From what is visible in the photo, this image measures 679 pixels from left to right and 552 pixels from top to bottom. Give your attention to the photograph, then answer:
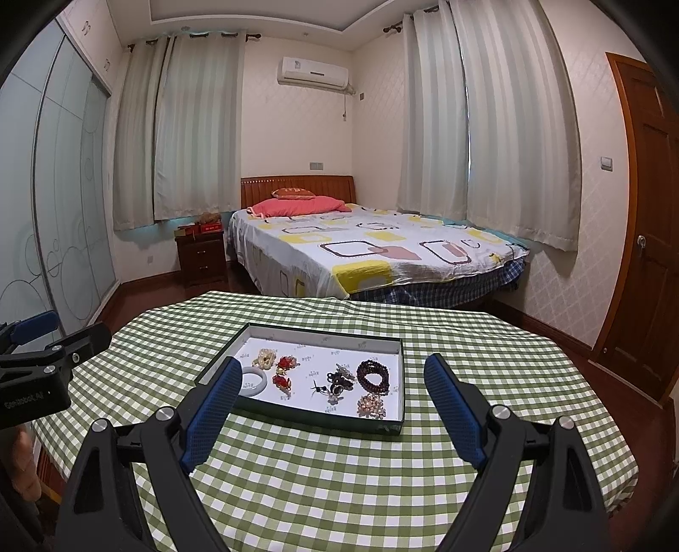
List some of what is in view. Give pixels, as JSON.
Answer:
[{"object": "dark red bead bracelet", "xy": [374, 376]}, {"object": "wooden door", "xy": [645, 238]}]

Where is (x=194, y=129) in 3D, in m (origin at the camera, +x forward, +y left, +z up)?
(1.880, 1.303, 1.543)

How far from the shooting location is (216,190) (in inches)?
87.75

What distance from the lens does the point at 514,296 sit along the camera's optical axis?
149.5 cm

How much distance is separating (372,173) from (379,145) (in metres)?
0.33

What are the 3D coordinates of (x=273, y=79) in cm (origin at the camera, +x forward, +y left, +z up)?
(210.3, 63.6, 232.6)

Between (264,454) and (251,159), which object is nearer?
(264,454)

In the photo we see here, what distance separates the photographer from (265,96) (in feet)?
7.07

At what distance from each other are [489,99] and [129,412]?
2289 millimetres

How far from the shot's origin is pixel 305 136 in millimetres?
2557

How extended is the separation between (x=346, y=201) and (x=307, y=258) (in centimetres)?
230.9

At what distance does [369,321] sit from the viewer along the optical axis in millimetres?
592

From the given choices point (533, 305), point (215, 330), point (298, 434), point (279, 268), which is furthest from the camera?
point (533, 305)

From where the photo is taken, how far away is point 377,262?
84.9 cm

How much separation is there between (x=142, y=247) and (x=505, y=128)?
3.23 meters

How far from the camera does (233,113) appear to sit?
196.8 cm

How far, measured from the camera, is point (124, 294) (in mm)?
1980

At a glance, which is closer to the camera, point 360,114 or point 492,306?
point 492,306
